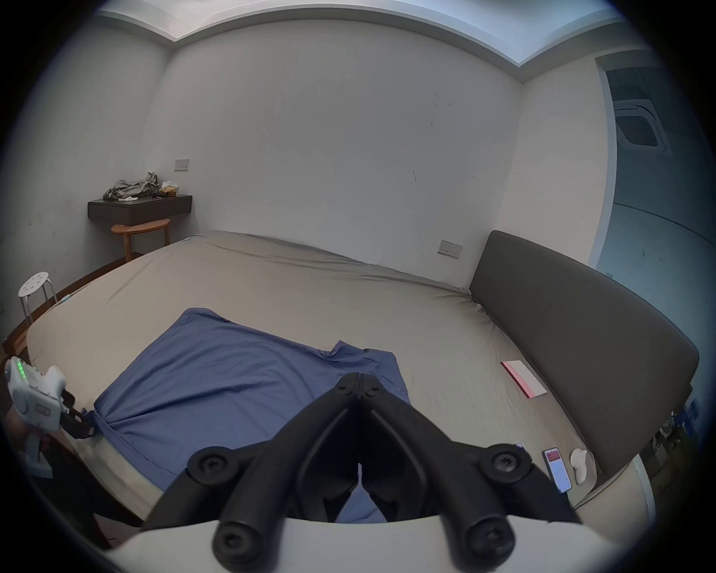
For my depth test, please say which of the point at 479,309 and the point at 183,316 is the farther object.
=> point at 479,309
For my depth test, please say which of the point at 496,343 and the point at 317,113 is the farther object.
=> point at 317,113
How far back from the lens is the point at 345,149 (inches)? Leave out the unit.
=> 45.7
Depth to the point at 365,147, please. (in inches) Leave out the unit.
=> 45.3
What distance separates the point at 216,213 from the camera (inches)? Leave out the unit.
=> 51.9
